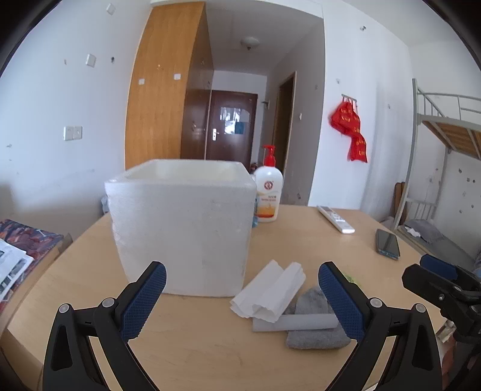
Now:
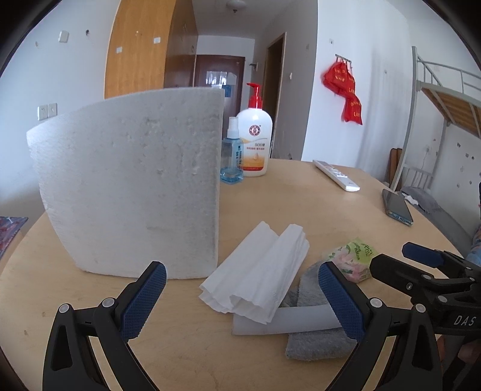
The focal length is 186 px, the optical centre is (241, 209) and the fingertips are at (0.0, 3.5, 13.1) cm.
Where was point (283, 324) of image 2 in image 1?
[285, 325]
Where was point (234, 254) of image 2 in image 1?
[253, 281]
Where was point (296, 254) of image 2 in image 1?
[296, 282]
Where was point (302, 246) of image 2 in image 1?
[300, 277]
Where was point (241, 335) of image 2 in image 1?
[258, 331]
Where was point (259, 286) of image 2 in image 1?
[271, 299]
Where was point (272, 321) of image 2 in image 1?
[278, 321]
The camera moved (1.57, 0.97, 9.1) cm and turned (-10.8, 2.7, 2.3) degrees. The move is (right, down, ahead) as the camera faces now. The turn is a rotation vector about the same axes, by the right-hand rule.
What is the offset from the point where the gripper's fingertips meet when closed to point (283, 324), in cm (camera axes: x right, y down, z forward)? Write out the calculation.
In image 1: (285, 325)
Lens distortion: too large to triangulate
Estimated depth ~ 11.9 cm
Right of the camera ~ 3.2 cm
Down from the camera ~ 8.8 cm
Offset = (right, down, depth) - fingertips = (3.2, 8.8, 11.9) - (0.0, 3.5, 13.1) = (3.2, 5.3, -1.2) cm
Between the fingers? no
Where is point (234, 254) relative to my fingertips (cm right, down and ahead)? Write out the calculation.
In image 1: (253, 281)
Lens distortion: too large to triangulate
Estimated depth ~ 18.4 cm
Right of the camera = (x - centre x) * depth / focal length = (234 - 241) * 18.4 / 186 = -0.7 cm
Down from the camera = (y - centre y) * depth / focal length = (254 - 209) * 18.4 / 186 = 4.5 cm
Offset = (right, down, depth) - fingertips = (-0.7, 4.5, 18.4) - (0.0, 3.5, 13.1) = (-0.7, 1.0, 5.3) cm
Between the fingers? no
